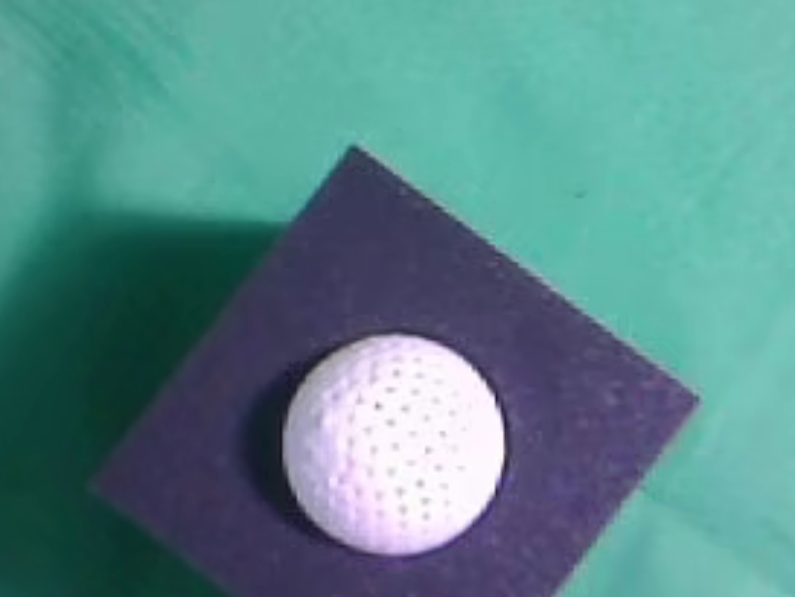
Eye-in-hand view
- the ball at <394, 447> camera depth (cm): 24.6
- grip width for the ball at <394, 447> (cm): 3.9
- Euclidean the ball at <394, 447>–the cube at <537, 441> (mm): 27
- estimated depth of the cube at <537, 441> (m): 0.257
